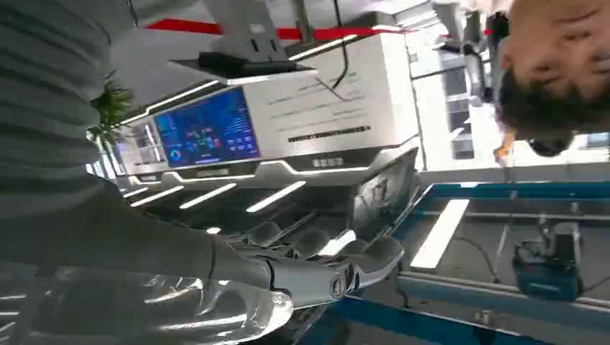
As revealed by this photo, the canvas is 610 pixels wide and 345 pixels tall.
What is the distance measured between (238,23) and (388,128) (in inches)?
188.63

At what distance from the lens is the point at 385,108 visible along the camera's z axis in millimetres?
5435

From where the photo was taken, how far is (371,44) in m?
5.24

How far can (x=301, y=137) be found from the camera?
651.6 cm

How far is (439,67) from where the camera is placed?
5.63 m

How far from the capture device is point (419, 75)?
19.158 feet

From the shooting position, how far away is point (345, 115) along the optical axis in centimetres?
584.6

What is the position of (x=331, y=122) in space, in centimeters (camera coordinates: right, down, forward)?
(51.3, -101.3, 603.9)

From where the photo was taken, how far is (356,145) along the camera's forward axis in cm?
593.3

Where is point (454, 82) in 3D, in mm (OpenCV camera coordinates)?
(2699, -1673, 5589)

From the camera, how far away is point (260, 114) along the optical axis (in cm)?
685.8

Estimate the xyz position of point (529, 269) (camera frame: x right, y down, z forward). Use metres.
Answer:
(1.199, 0.511, 1.653)

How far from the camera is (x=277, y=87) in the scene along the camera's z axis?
21.144 ft

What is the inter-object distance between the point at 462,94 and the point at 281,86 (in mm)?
3439
